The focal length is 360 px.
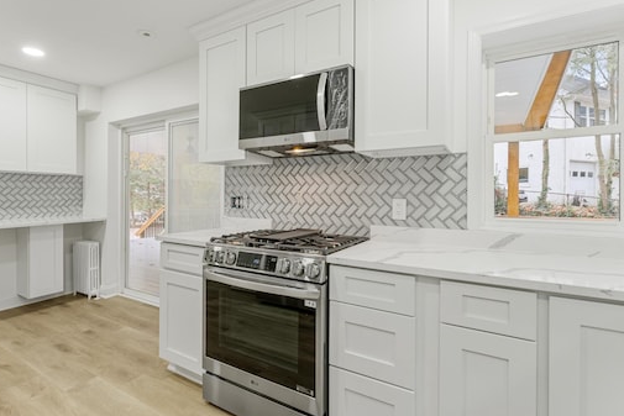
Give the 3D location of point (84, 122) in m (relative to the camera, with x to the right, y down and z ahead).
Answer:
(-2.77, -1.04, 4.23)

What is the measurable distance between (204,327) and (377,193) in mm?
1318

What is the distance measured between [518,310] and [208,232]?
79.9 inches

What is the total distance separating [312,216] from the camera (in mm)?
2515

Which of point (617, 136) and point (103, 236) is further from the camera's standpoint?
point (103, 236)

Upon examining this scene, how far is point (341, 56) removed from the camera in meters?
1.98

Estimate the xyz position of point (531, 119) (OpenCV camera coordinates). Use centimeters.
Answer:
(122, -50, 203)

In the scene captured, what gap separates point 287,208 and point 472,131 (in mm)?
1310

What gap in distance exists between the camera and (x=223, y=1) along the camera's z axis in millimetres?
2259

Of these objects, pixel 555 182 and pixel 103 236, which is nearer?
pixel 555 182

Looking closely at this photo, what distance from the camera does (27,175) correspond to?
12.3 feet

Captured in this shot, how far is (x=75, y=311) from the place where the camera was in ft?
11.9

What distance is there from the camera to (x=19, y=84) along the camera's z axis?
3.39 m

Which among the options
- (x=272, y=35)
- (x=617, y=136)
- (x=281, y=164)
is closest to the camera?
(x=617, y=136)

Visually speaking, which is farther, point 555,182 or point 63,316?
point 63,316

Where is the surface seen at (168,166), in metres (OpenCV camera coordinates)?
(-1.50, -0.44, 3.68)

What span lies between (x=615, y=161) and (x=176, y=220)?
11.3 ft

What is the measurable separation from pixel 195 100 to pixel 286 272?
6.99 feet

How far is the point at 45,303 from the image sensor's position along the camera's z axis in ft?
12.8

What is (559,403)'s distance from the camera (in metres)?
1.28

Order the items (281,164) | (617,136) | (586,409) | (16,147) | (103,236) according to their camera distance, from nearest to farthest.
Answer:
(586,409), (617,136), (281,164), (16,147), (103,236)

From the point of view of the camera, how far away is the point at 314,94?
1.99 meters

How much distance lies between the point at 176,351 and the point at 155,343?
0.69 m
